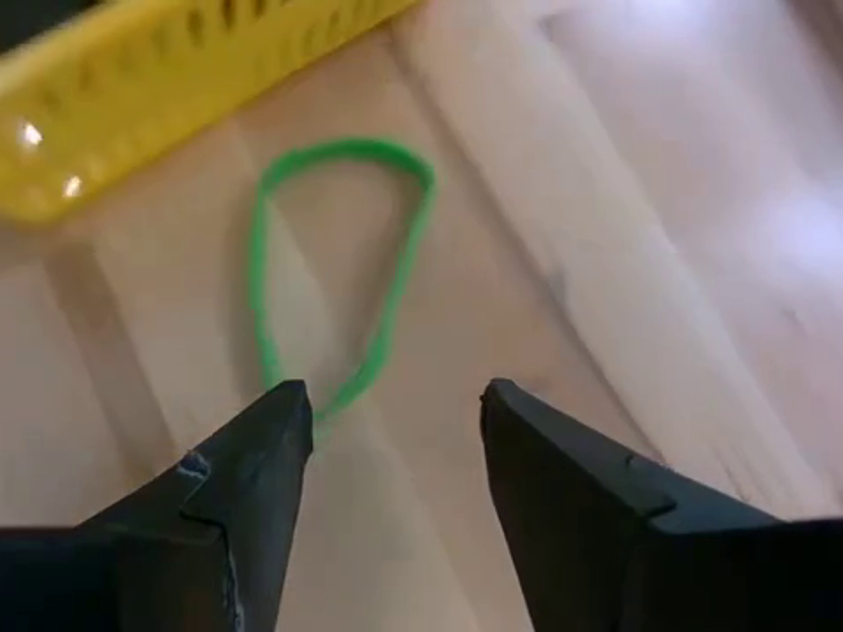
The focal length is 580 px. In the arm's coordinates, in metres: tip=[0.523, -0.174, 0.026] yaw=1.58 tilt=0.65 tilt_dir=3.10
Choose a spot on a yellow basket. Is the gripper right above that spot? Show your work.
Yellow basket: pixel (14, 130)
Where the gripper would land: (394, 423)
Error right in the picture ≈ -0.068 m
Error up in the picture ≈ 0.042 m
Picture right, in the arm's axes = (cos(yaw), sin(yaw)) = (cos(1.58), sin(1.58)) = (-0.009, 1.000)
Picture up, in the arm's axes = (-sin(yaw), cos(yaw)) = (-1.000, -0.009)
Move = error right × picture right + error up × picture up = -0.068 × (-0.009, 1.000) + 0.042 × (-1.000, -0.009) = (-0.041, -0.068) m
Goal = tip + move = (0.523, -0.174) + (-0.041, -0.068) = (0.482, -0.242) m
Distance to move = √((-0.041)² + (-0.068)²) = 0.079 m
Lined up (within 0.02 m)? 0.079 ≥ 0.02, so no
